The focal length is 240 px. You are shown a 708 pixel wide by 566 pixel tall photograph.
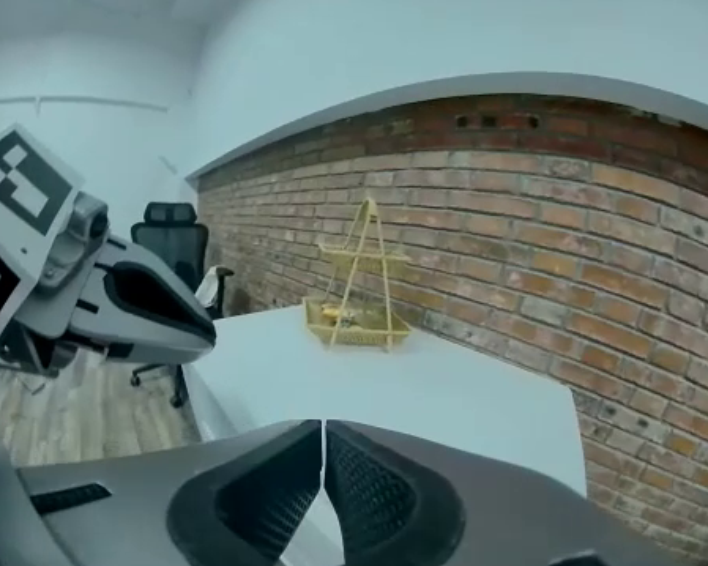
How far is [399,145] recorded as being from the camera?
723mm

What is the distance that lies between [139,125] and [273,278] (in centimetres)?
213.1

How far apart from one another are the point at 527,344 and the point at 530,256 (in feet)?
0.713

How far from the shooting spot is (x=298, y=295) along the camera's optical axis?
108.6cm

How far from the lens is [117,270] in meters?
0.123

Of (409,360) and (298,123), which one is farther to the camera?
(298,123)

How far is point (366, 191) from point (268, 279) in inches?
28.29

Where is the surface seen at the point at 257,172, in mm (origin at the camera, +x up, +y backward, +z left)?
(638, -1247, 528)

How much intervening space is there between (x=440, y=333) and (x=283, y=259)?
80.1 centimetres

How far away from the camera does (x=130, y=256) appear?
0.139 meters

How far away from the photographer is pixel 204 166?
149.3cm

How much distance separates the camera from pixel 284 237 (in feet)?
3.691

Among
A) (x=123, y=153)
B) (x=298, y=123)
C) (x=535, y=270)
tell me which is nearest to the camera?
(x=535, y=270)

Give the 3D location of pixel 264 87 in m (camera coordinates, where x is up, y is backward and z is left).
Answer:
(0.957, -0.951, 0.399)

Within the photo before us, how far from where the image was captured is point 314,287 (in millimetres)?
1018

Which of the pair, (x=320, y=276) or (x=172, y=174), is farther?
(x=172, y=174)

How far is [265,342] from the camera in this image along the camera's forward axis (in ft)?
1.638

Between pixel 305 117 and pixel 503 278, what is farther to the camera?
pixel 305 117

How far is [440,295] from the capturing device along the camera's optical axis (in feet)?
2.243

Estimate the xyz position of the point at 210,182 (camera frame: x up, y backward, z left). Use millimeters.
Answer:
(869, -1730, 1162)

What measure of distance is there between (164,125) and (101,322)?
273.9 centimetres

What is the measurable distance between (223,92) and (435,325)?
186.5 cm

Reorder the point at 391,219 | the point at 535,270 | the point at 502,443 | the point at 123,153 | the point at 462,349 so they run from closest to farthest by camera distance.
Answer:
the point at 502,443 < the point at 535,270 < the point at 462,349 < the point at 391,219 < the point at 123,153
